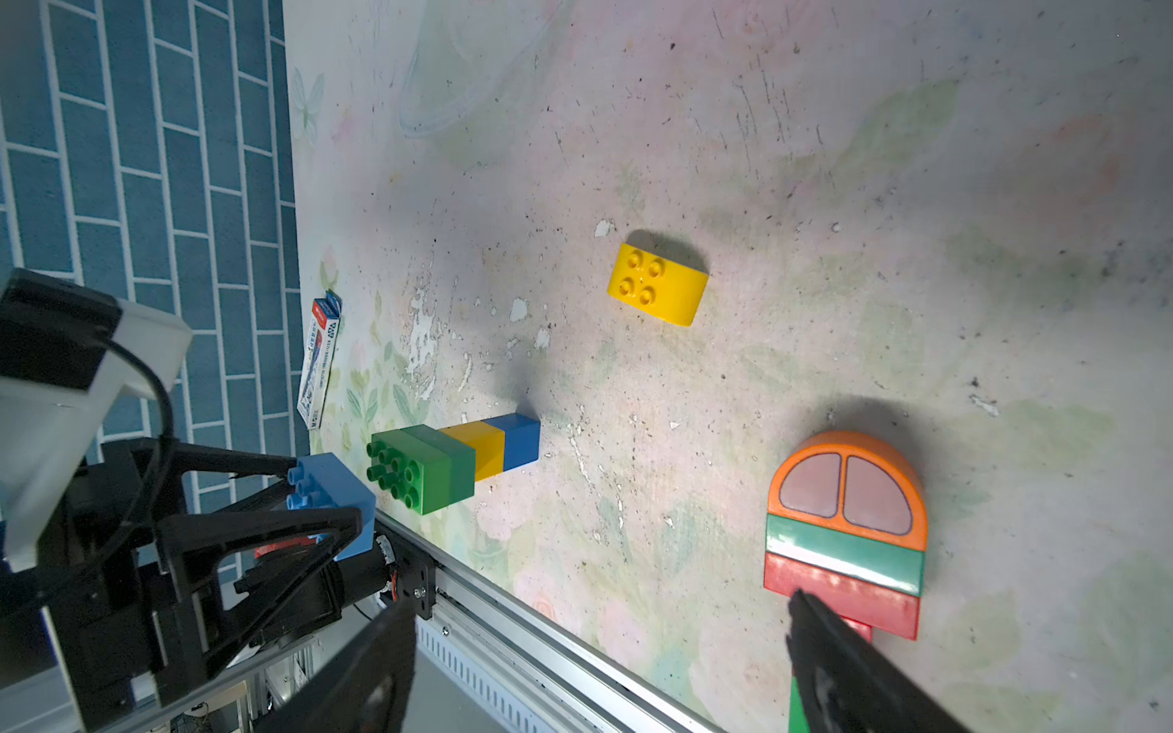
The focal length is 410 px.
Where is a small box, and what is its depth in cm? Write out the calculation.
Location: (327, 306)
Endpoints: (305, 422), (329, 292)
Size in the image = sqrt((329 - 305)^2 + (422 - 292)^2) = 132 px
Physical size: about 19.8 cm
Depth = focal length * physical size / size in the image = 410 * 19.8 / 132 = 61.5 cm
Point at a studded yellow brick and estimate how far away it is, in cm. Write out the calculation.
Location: (657, 286)
Endpoints: (614, 270), (699, 302)
Size in the image = sqrt((699 - 614)^2 + (302 - 270)^2) = 91 px
Physical size: about 5.6 cm
Depth = focal length * physical size / size in the image = 410 * 5.6 / 91 = 25.2 cm
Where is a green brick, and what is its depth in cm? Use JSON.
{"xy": [873, 561], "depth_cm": 17.8}
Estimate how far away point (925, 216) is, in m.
0.185
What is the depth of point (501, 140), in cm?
34.6
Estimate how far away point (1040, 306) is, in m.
0.166
